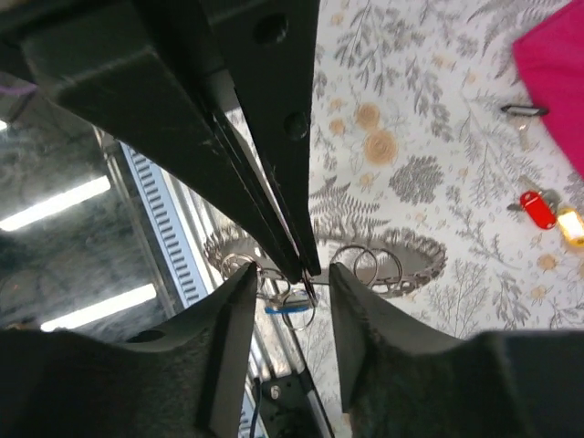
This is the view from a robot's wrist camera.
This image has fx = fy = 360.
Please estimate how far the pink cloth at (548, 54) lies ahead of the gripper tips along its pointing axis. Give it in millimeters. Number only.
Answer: 293
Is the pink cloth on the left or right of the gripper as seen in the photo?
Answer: right
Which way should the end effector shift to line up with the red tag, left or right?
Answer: right
